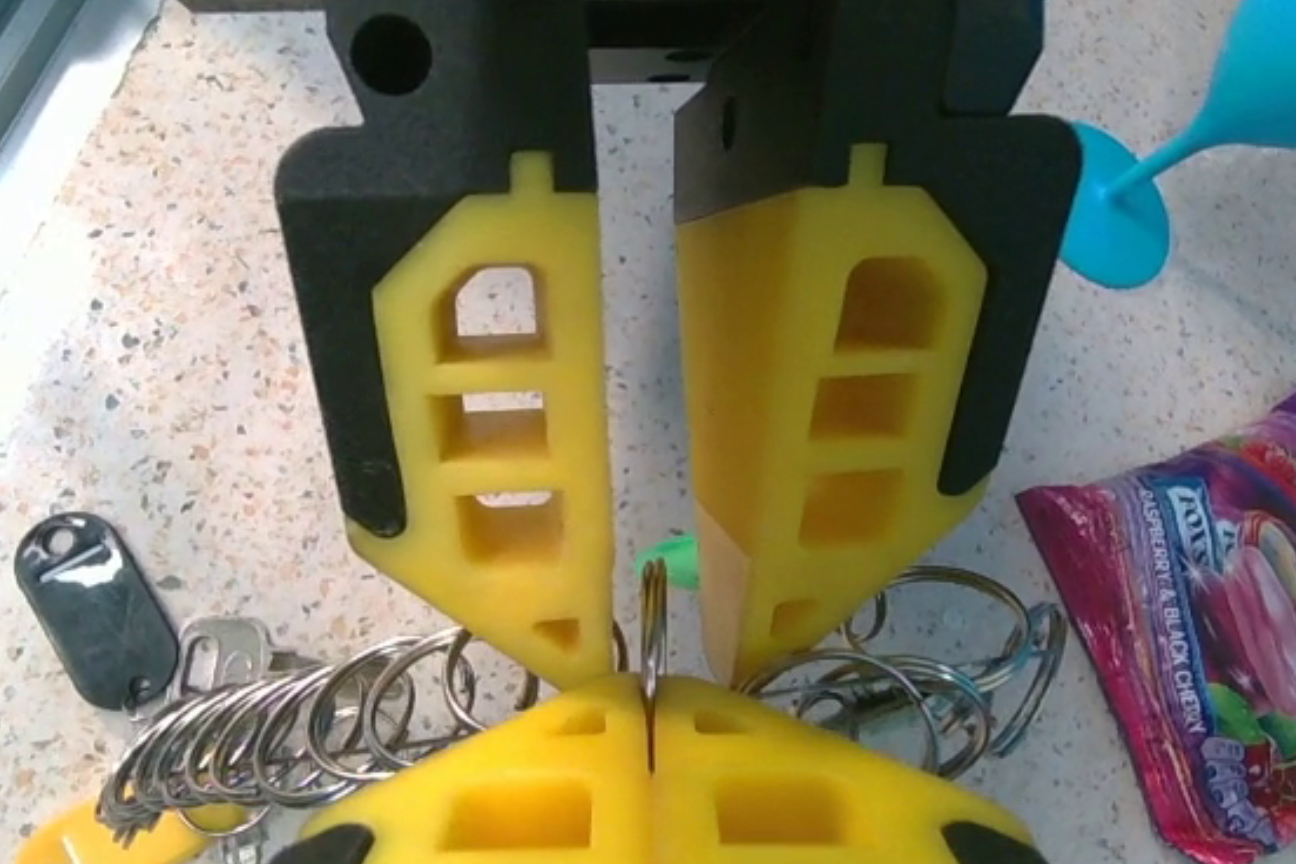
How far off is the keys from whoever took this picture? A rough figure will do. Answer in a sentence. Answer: The depth is 22 centimetres.
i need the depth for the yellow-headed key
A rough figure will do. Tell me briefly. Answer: Close to 19 centimetres.
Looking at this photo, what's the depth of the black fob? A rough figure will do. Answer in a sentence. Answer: It's 21 centimetres away.
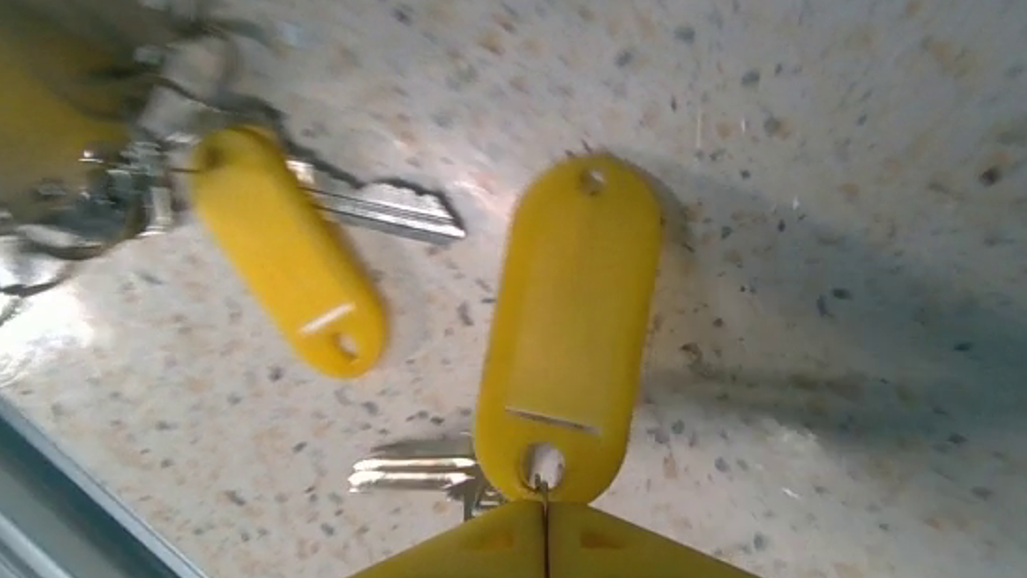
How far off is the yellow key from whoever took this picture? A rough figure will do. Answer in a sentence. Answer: The depth is 10 centimetres.
